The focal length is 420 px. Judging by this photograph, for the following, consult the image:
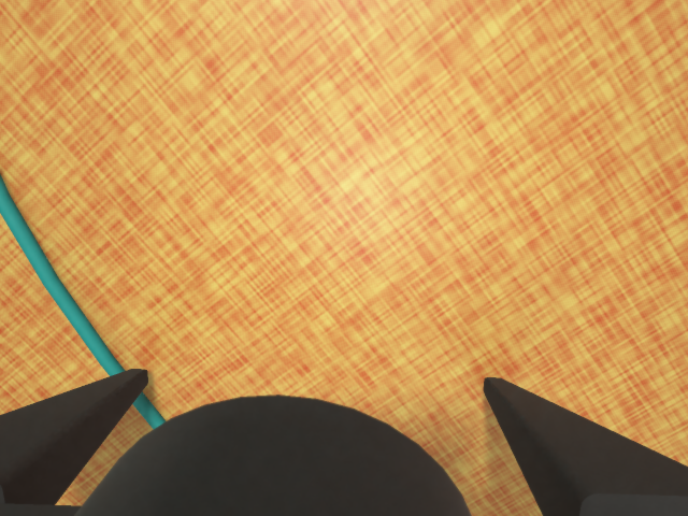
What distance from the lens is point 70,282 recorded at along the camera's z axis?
12.8 cm

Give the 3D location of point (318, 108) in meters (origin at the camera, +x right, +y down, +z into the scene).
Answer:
(-0.007, -0.040, 0.112)

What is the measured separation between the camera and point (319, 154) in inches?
4.54

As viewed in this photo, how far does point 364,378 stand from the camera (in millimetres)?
132

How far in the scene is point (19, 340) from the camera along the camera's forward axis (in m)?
0.134

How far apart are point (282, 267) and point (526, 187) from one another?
7.2 centimetres

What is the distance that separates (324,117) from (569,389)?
10.9 cm

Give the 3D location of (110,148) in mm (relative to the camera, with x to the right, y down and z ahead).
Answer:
(-65, -30, 117)

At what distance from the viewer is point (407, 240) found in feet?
0.395

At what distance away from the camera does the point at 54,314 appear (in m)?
0.131

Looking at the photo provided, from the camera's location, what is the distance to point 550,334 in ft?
0.414

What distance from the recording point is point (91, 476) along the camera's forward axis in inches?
5.76

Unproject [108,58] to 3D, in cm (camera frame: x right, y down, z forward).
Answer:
(-6.2, -5.2, 11.1)

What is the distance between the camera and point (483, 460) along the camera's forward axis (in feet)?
0.454
